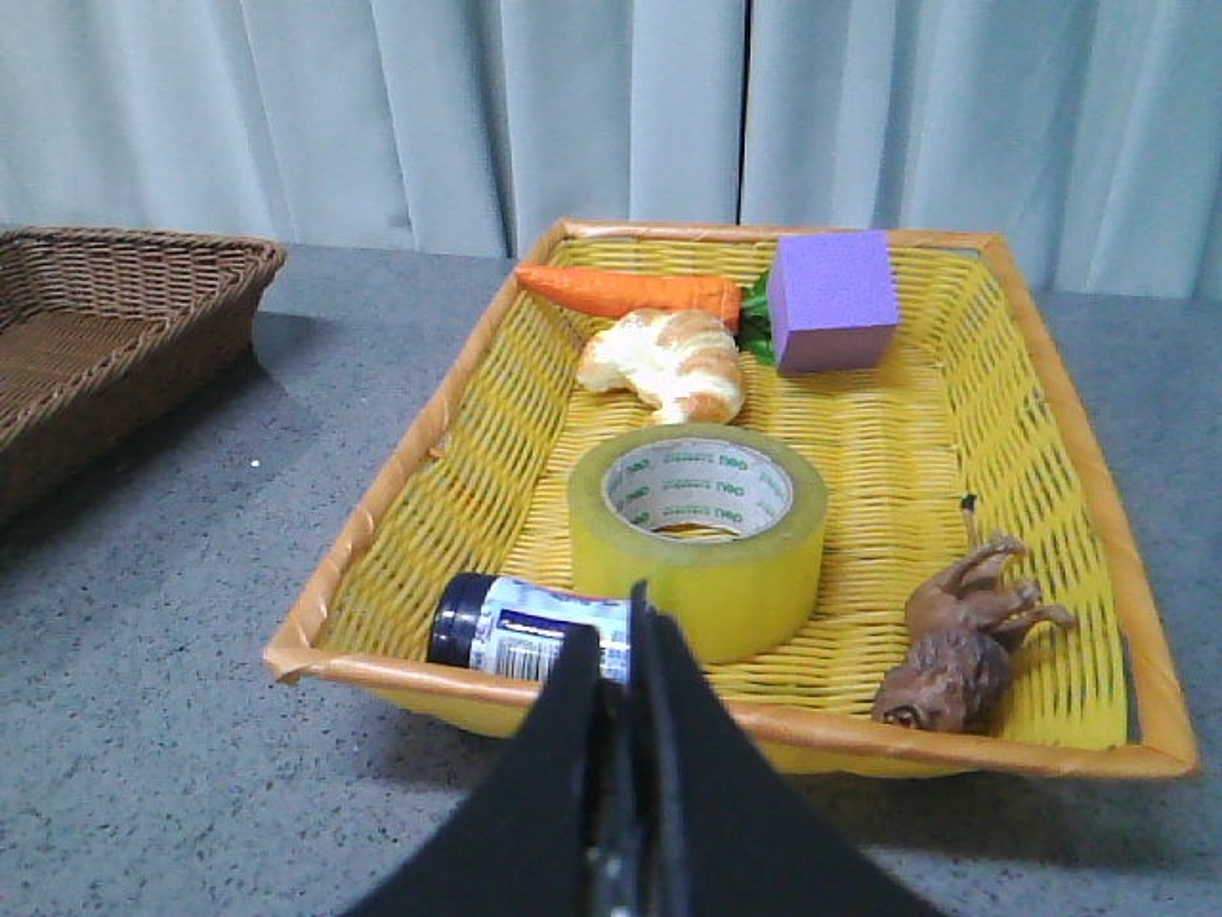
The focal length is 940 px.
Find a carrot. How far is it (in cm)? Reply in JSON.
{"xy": [627, 289], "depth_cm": 55.3}
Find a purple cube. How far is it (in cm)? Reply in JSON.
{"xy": [835, 297], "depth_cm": 51.7}
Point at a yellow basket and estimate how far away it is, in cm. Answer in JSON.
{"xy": [1098, 574], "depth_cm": 34.3}
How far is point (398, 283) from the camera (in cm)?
74.9
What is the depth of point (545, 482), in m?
0.491
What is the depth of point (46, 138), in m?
0.855
